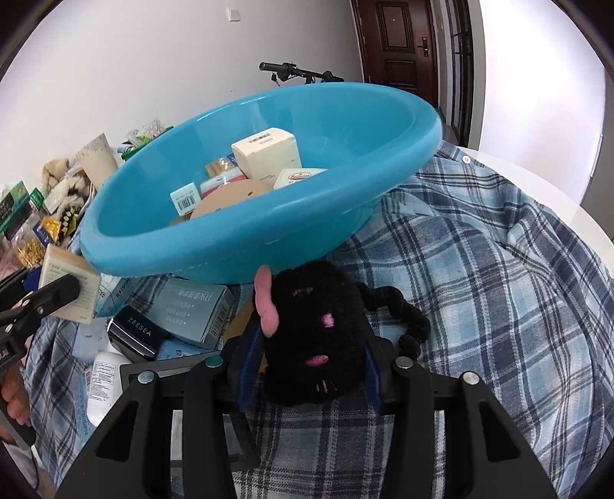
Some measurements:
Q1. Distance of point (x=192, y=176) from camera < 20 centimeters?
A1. No

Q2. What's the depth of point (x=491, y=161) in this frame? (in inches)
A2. The depth is 10.5 inches.

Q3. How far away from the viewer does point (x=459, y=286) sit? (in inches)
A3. It's about 5.1 inches away.

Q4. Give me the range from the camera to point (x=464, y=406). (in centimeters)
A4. It's about 5.1 centimeters away.

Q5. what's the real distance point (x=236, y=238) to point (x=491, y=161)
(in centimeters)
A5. Estimated: 40.0 centimeters.

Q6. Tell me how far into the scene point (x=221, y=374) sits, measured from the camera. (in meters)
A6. Roughly 0.072 meters.

